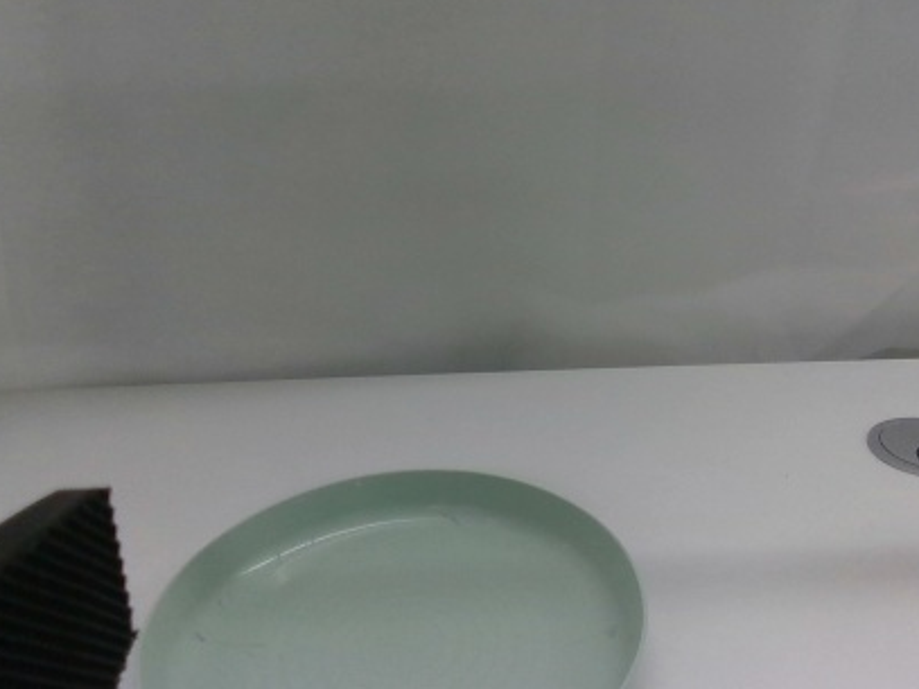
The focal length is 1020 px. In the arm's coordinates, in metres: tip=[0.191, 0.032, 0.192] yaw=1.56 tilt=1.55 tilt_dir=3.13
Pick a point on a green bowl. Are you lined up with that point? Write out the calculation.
Green bowl: pixel (398, 588)
Going straight down, the gripper lands: below the image
Offset right in the image ≈ -0.051 m
Offset up in the image ≈ 0.247 m
Image right, in the arm's axes = (cos(yaw), sin(yaw)) = (cos(1.56), sin(1.56)) = (0.011, 1.000)
Image up, in the arm's axes = (-sin(yaw), cos(yaw)) = (-1.000, 0.011)
Move = offset right * image right + offset up * image up = -0.051 * (0.011, 1.000) + 0.247 * (-1.000, 0.011) = (-0.248, -0.048) m
Target = tip + move = (0.191, 0.032) + (-0.248, -0.048) = (-0.057, -0.016) m
Distance to move = sqrt((-0.248)^2 + (-0.048)^2) = 0.253 m
Lined up (within 0.02 m)? 0.253 >= 0.02, so no
